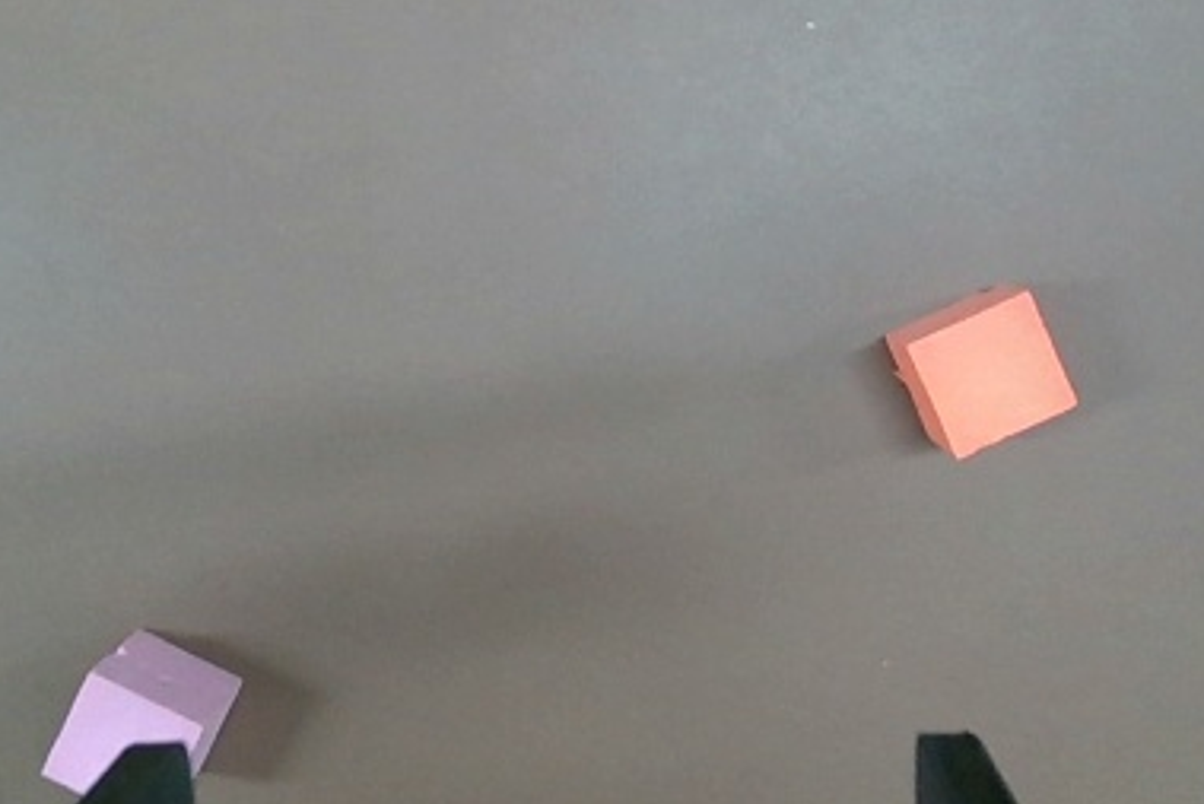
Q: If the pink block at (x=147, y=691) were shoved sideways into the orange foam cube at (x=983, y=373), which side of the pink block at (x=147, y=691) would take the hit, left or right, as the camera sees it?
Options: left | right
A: right
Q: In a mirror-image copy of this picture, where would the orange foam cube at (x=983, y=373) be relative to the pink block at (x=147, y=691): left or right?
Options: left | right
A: left
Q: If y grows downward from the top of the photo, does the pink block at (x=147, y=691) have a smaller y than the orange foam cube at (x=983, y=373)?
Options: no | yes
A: no
